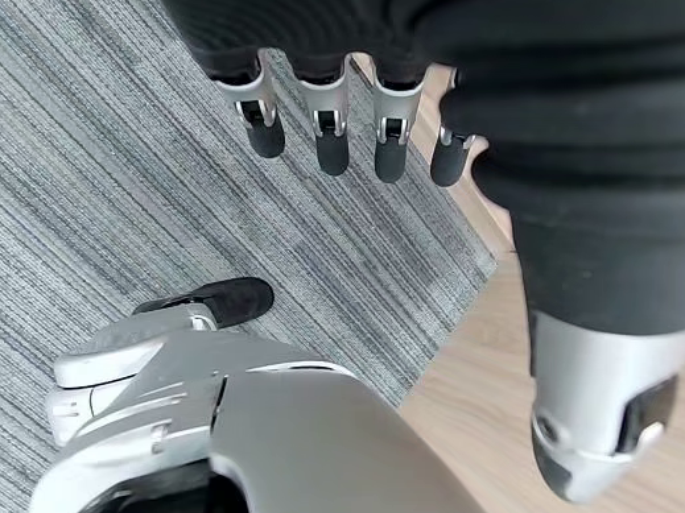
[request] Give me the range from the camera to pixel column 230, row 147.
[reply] 24.7 in.
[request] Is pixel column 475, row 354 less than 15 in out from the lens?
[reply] No.
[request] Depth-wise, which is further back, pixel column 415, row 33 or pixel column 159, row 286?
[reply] Pixel column 159, row 286.
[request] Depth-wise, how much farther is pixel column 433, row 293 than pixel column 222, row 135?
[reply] 5.3 in.
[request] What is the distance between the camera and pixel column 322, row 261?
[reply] 26.7 in.
